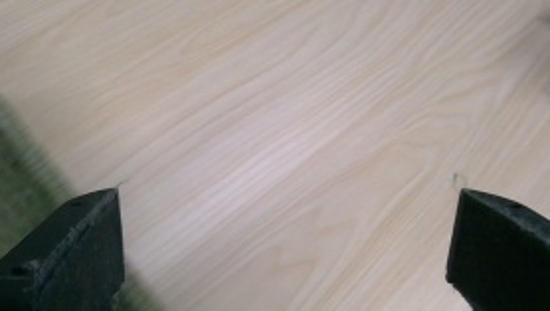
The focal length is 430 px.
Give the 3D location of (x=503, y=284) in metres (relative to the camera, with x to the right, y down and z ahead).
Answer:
(0.043, 0.025, 0.083)

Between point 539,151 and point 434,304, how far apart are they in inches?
6.45

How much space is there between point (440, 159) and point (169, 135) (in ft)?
0.651

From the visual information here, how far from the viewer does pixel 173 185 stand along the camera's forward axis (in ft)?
0.907

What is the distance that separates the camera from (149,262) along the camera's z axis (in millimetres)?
248

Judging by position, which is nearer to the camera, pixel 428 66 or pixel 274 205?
pixel 274 205

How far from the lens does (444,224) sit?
0.297 m

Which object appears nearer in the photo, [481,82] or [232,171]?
[232,171]

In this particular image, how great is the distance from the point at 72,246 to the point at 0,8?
34.2cm

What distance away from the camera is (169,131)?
0.974ft

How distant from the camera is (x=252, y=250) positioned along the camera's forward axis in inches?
10.33

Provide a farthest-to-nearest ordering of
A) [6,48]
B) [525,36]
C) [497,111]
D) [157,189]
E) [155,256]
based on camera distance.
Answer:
1. [525,36]
2. [497,111]
3. [6,48]
4. [157,189]
5. [155,256]

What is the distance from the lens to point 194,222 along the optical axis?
26.5cm

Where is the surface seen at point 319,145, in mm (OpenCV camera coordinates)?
(31, -7, 313)

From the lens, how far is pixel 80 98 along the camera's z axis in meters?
0.299

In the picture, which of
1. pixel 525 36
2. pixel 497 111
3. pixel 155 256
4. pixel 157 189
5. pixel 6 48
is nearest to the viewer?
pixel 155 256

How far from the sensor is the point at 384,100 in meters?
0.346

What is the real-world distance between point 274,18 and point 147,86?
5.02 inches

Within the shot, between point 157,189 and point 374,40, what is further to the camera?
point 374,40

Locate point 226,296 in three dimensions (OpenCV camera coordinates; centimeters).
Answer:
(-2.9, 8.3, 24.5)

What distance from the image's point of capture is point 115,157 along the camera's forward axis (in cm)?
28.0

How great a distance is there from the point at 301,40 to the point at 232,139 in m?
0.116

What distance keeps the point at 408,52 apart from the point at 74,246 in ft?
1.172
